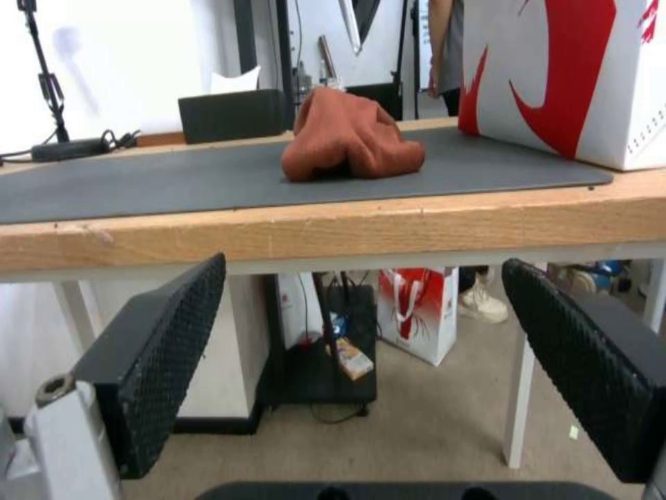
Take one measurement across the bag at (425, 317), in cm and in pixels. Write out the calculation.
Actual span ≈ 32.8 cm
Edge pixels: (377, 317), (456, 317)
Span in the image = 456 − 377 = 79 px
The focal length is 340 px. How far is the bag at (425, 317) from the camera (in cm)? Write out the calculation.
Distance = focal length × actual span ÷ span in the image = 340 × 32.8 ÷ 79 = 141.2 cm
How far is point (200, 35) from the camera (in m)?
0.91
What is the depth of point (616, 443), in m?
0.08
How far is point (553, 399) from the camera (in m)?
1.17
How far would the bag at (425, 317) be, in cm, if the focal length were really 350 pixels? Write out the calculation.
Distance = focal length × actual span ÷ span in the image = 350 × 32.8 ÷ 79 = 145.3 cm
